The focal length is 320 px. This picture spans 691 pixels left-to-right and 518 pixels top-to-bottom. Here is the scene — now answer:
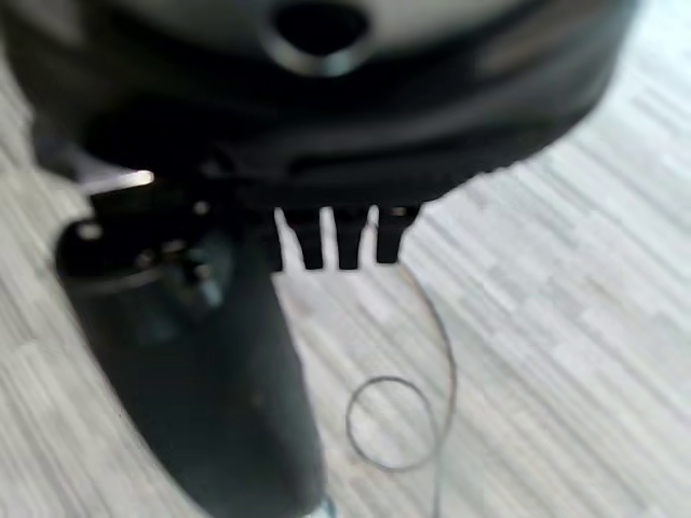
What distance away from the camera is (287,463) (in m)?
0.074

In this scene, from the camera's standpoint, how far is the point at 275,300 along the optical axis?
67mm

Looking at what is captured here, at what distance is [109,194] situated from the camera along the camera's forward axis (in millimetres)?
58

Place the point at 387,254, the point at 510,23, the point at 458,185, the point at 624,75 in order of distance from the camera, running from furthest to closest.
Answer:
1. the point at 624,75
2. the point at 387,254
3. the point at 458,185
4. the point at 510,23

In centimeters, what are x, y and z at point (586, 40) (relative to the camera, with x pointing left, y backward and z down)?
(-3.6, -4.7, -3.3)

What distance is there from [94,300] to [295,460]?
0.181ft

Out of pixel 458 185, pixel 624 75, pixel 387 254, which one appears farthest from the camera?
pixel 624 75

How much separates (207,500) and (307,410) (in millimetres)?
30

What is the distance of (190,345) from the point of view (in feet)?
0.178

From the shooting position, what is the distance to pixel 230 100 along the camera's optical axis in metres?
0.048

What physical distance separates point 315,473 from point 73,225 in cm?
7.8

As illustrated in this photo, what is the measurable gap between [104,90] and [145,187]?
0.052 ft

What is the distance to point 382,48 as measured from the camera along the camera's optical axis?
44 mm

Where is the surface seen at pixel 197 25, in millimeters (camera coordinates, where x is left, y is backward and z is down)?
(20, -44, -33)

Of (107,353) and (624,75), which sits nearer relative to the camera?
(107,353)

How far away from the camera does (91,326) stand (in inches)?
1.98

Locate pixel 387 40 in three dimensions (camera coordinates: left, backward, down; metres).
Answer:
(-0.006, -0.044, -0.031)

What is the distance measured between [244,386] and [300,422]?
0.021 metres

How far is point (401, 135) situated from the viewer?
5.1cm

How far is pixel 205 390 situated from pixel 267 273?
0.079 feet

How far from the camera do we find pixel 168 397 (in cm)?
5.8

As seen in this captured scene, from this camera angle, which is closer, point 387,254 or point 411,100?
point 411,100
